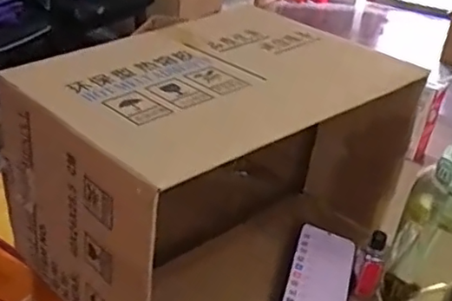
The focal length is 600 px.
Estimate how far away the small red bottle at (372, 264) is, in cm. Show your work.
Edge pixels: (377, 229), (362, 299)
Actual span ≈ 8.3 cm
Apparent span = √((377 − 362)² + (299 − 229)²) = 72 px
Depth = focal length × actual span ÷ apparent span = 600 × 8.3 ÷ 72 = 69.2 cm
